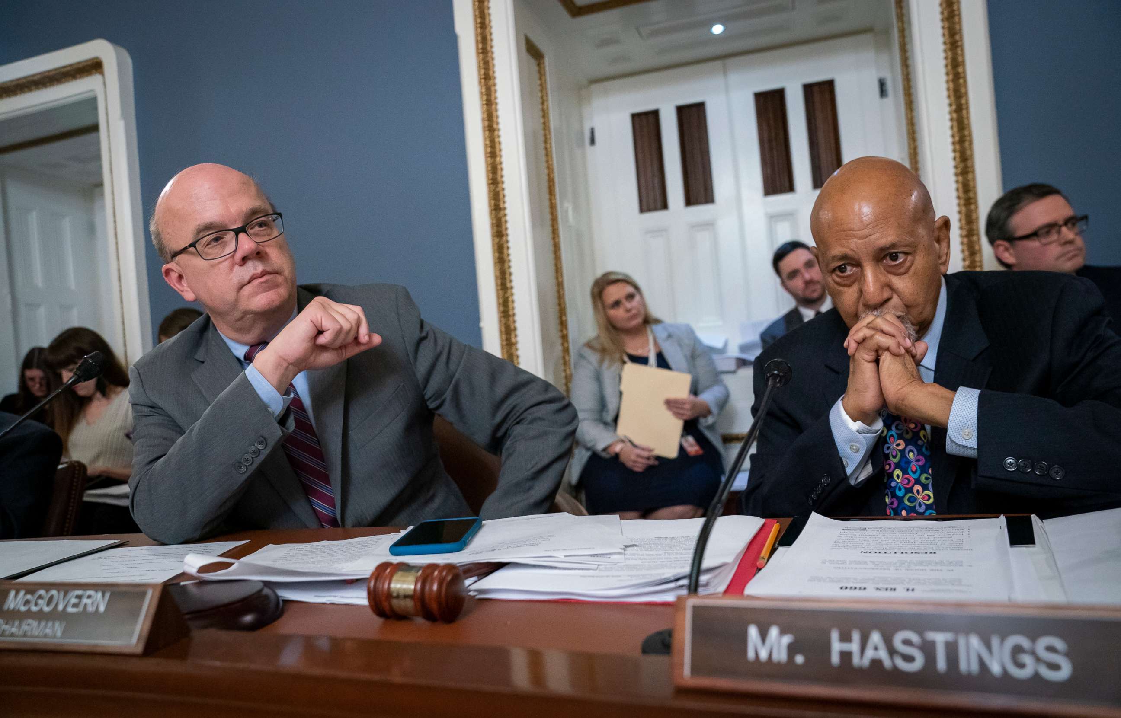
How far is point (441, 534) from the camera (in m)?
0.92
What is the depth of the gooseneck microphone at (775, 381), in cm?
72.5
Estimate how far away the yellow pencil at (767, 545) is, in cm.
82.5
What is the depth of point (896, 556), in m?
0.72
